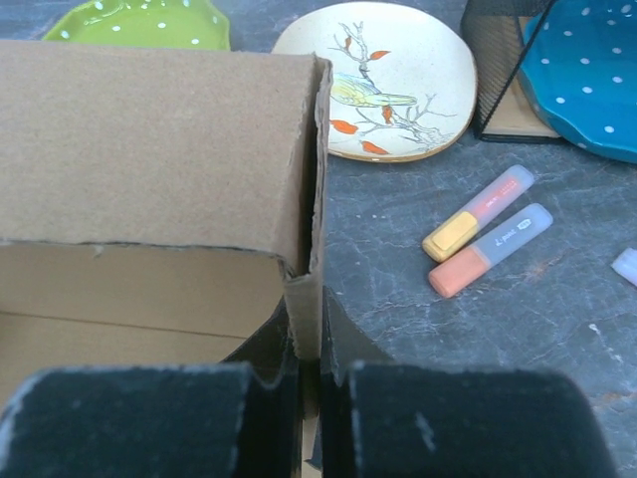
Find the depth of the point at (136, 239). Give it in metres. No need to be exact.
0.07 metres.

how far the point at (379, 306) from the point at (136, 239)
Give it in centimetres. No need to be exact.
25 centimetres.

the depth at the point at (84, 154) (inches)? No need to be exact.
3 inches.

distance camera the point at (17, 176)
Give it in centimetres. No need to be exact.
8 centimetres.

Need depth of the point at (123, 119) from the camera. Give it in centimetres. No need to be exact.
9 centimetres.

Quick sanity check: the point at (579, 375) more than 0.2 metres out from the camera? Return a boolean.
True

